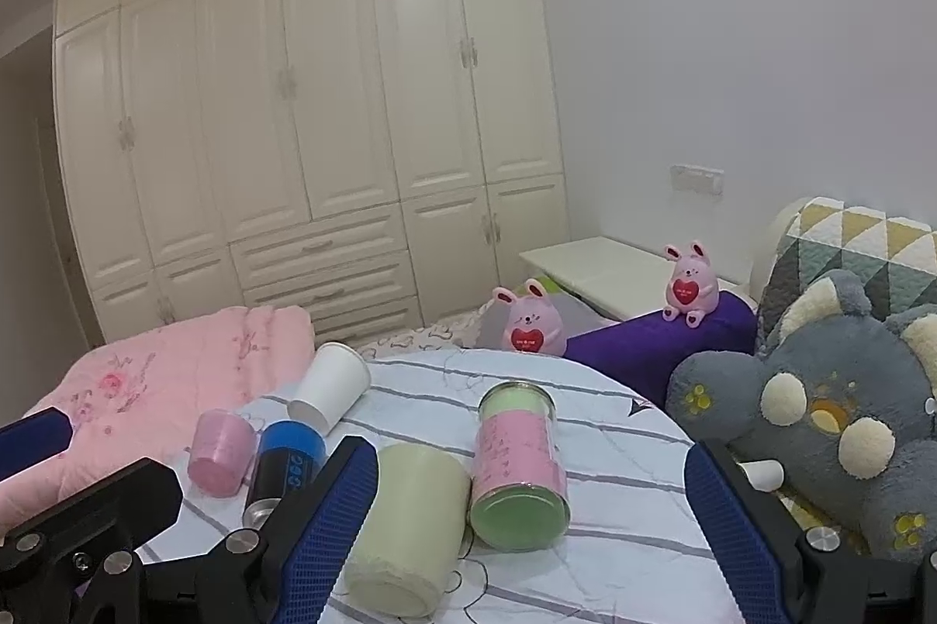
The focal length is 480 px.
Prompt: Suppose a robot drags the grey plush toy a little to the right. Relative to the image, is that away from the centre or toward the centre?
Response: Away from the centre.

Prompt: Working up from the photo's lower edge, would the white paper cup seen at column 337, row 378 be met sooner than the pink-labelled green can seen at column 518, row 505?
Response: No.

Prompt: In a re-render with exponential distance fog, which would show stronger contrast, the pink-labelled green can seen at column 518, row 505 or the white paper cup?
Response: The pink-labelled green can.

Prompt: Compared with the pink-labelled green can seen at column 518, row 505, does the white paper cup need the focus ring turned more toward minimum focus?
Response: No.

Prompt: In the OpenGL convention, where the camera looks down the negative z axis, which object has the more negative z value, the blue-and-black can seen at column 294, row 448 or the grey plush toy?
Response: The grey plush toy.

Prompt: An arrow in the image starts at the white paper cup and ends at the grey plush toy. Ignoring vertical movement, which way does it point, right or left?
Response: Right.

